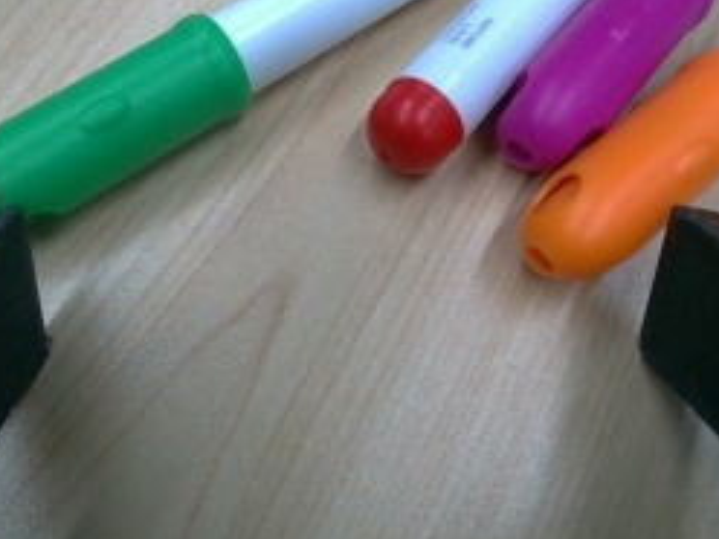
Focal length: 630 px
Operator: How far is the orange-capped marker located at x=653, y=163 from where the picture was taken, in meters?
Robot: 0.094 m
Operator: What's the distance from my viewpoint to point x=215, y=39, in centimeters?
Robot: 9.4 cm
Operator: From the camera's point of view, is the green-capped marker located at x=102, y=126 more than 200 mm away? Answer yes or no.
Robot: no
